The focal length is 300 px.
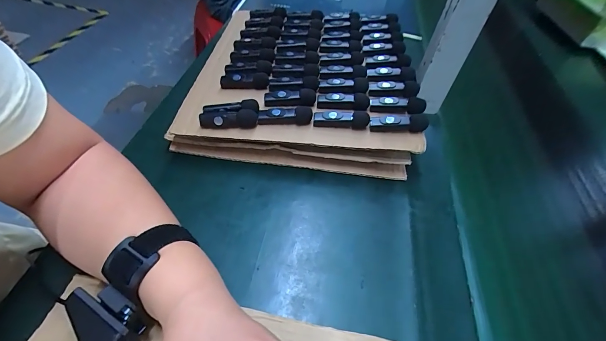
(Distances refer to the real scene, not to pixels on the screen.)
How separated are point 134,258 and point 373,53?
0.40m

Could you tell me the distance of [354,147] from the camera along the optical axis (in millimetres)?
338

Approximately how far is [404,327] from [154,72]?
6.215 ft

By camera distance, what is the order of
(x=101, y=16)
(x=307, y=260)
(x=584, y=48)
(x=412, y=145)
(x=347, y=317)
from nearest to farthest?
(x=347, y=317) < (x=307, y=260) < (x=412, y=145) < (x=584, y=48) < (x=101, y=16)

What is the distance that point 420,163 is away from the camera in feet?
1.20

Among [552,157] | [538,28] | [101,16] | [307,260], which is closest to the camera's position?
[307,260]

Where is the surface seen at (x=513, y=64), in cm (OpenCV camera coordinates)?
(52.3, -26.4, 74.7)

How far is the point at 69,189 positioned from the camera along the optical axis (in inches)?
9.91

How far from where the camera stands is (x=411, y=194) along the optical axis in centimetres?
34.7

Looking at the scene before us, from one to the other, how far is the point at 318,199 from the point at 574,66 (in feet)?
2.29

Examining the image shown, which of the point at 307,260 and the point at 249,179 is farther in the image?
the point at 249,179

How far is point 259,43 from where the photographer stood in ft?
1.50

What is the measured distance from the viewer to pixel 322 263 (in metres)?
0.30

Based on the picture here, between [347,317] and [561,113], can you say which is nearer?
[347,317]

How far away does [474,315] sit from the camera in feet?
0.92

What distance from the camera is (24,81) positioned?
221mm

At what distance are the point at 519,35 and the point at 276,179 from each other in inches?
32.42

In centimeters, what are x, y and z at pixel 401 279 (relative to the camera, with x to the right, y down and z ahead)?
(9.4, 10.4, 28.6)

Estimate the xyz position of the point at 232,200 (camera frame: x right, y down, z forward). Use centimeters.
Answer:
(-8.1, 3.5, 34.4)

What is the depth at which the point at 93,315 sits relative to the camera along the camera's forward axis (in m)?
0.22

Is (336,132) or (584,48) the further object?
(584,48)

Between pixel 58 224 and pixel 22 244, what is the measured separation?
0.15 metres

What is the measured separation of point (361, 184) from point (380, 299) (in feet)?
0.43
